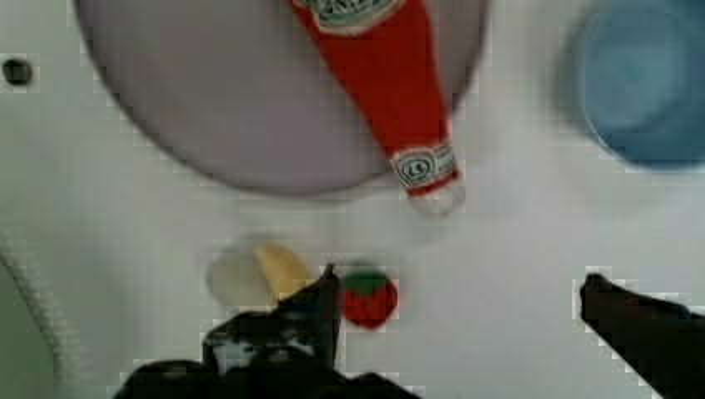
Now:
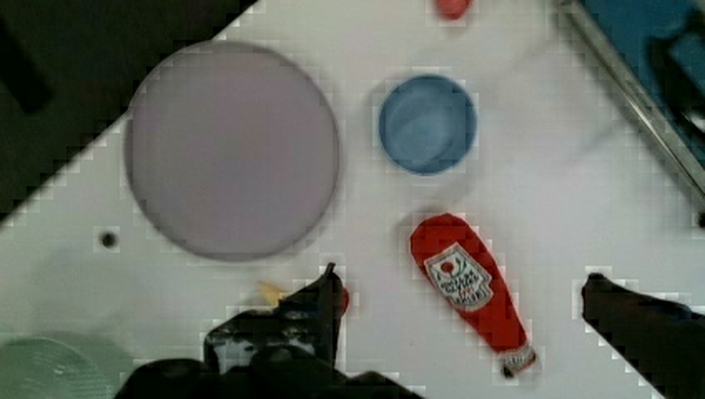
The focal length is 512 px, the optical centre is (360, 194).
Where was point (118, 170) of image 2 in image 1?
out of view
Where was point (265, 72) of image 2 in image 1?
out of view
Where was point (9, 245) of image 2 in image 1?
out of view
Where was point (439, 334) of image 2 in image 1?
out of view
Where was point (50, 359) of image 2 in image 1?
out of view
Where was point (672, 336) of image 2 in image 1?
on the gripper
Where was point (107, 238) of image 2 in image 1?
out of view
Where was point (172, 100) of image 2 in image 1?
out of view
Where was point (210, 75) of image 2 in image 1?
out of view
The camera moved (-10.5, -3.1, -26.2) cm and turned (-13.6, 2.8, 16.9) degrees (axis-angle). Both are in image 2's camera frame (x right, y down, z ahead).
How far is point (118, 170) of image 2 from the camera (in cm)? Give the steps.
In image 1: out of view, so can't triangulate
Estimated depth ≈ 55.6 cm
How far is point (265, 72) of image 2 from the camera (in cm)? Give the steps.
In image 1: out of view, so can't triangulate
Estimated depth ≈ 54.4 cm
